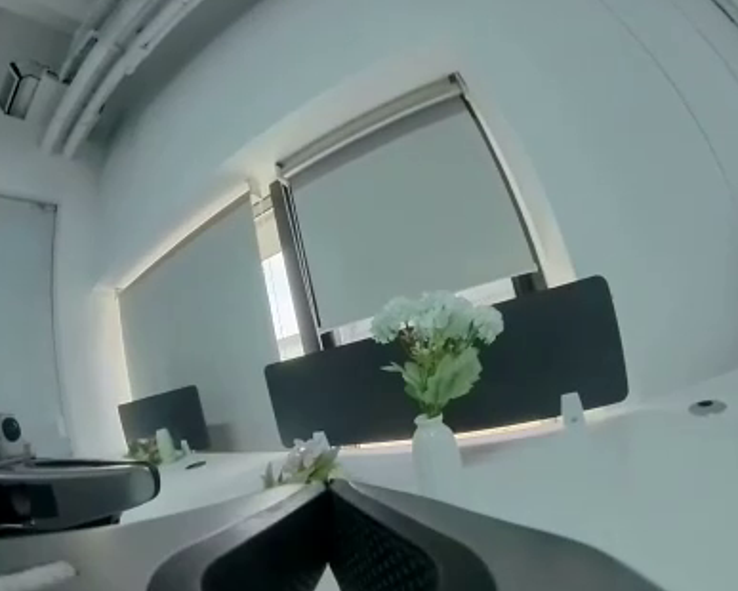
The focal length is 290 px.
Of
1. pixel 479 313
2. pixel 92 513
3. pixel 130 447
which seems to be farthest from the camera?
pixel 130 447

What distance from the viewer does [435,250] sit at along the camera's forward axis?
84.8 cm

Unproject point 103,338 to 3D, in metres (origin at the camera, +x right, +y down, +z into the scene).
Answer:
(-1.580, 0.204, 1.305)

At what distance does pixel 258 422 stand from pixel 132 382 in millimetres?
1047

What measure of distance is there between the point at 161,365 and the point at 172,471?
748mm

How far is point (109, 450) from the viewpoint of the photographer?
3.590 feet

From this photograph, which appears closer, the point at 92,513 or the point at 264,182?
the point at 92,513

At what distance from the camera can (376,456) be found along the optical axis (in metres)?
0.544

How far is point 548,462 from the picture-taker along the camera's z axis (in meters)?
0.350

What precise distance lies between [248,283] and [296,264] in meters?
0.197

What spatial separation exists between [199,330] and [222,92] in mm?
1025

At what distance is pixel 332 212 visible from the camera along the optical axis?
0.985 metres

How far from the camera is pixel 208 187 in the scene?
1.029 meters

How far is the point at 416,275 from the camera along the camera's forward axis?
860 mm

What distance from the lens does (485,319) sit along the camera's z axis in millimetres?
312

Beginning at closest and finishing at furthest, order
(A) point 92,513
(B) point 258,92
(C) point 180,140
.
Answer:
(A) point 92,513, (B) point 258,92, (C) point 180,140

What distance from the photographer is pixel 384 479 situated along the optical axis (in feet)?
1.407

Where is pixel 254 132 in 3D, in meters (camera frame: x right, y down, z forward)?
(-0.377, -0.572, 0.900)

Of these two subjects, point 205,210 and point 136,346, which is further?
point 136,346

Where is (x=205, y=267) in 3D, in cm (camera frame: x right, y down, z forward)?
(-69.8, -13.5, 113.0)

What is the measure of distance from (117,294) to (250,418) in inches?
53.08

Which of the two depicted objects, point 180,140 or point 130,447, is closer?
point 130,447

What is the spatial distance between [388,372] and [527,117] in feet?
2.251
